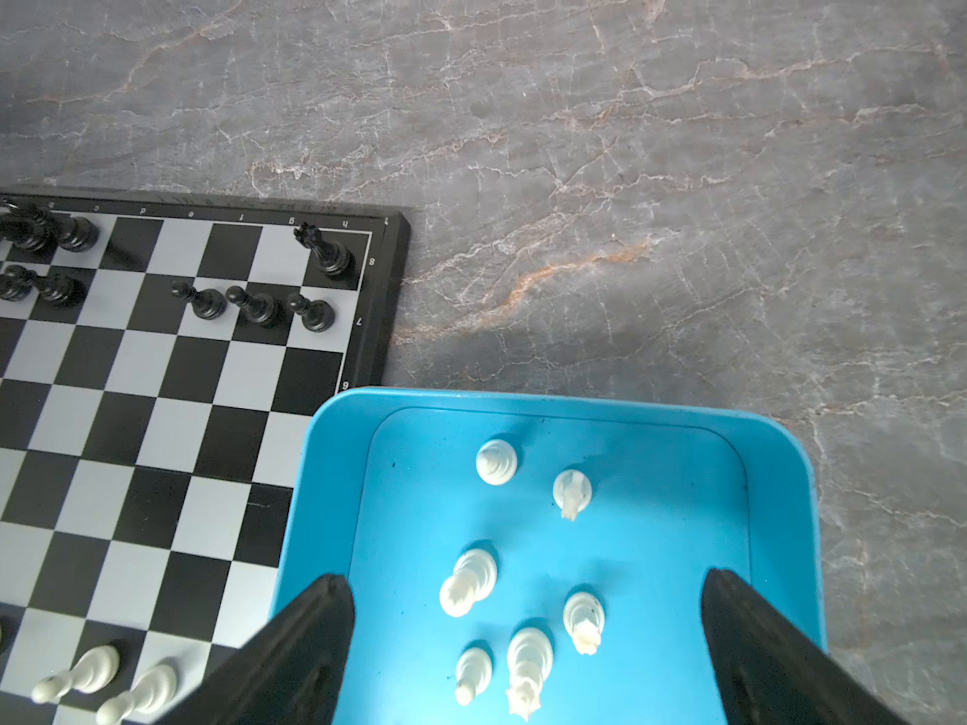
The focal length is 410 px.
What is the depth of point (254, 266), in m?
0.222
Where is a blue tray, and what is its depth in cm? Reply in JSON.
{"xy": [705, 492], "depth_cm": 18.8}
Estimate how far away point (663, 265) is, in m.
0.220
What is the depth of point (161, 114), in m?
0.278
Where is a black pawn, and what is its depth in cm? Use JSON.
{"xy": [318, 315], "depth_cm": 20.3}
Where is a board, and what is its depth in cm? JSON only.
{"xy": [136, 414], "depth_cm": 20.7}
